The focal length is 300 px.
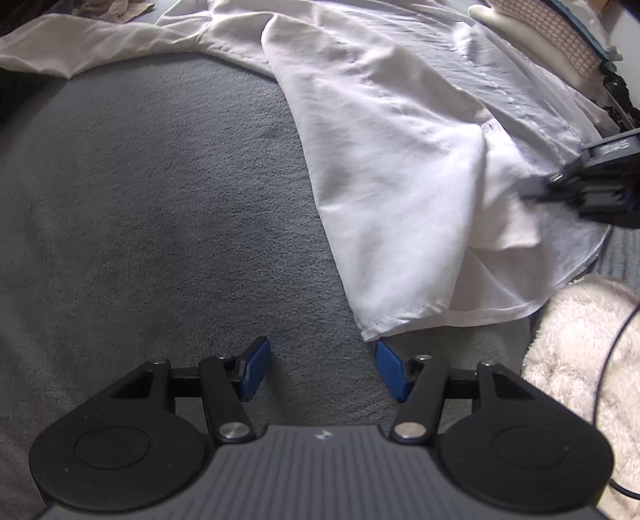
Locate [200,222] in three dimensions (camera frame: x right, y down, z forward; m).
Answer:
(-0.076, -0.035, 0.178)

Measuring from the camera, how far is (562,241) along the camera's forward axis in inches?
8.19

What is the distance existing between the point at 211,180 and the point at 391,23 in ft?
1.080

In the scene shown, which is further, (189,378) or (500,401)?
(189,378)

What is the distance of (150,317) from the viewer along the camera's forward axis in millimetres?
156

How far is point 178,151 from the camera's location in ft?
0.624

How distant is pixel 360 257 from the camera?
0.165 meters

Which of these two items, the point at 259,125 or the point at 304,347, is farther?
the point at 259,125

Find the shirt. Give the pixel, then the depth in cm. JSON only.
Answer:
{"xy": [400, 180], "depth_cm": 18.1}

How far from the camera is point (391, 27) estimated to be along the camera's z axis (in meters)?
0.278

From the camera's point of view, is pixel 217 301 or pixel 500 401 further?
pixel 217 301

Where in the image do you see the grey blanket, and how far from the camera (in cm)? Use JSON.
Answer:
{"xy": [160, 200], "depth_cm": 17.8}

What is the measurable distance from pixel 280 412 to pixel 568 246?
0.276 m

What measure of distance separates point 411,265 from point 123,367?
0.579ft

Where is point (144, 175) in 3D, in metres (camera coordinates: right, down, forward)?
(-0.128, -0.073, 0.181)

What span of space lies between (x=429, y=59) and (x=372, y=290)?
0.296 m

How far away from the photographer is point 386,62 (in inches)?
8.49

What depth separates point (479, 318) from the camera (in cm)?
17.7

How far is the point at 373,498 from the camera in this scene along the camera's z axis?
0.139 ft
